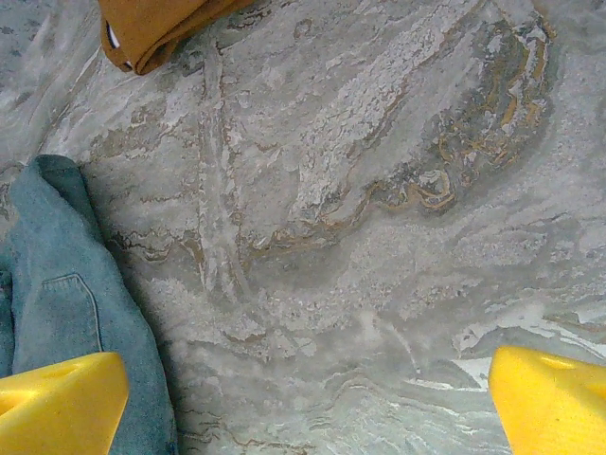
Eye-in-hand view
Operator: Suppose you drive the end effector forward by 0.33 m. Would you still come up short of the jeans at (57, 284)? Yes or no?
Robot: No
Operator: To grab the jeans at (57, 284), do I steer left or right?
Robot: To bring the tool in line with the jeans at (57, 284), nudge it left.
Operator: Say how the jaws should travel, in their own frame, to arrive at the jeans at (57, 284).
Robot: In the end effector's own frame, reaching the jeans at (57, 284) takes a move of 0.235 m to the left, 0.125 m down and 0.223 m forward.
